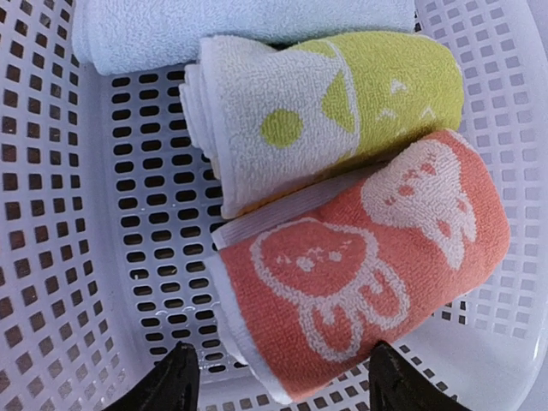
I need the towel seen at [343, 277] at the blue cloth seen at [124, 36]. Do I move it left or right in the picture?
[A] left
[B] right
=> A
To reach the towel seen at [343, 277] in this image, which way should the blue cloth seen at [124, 36] go vertically?
[A] up
[B] down
=> B
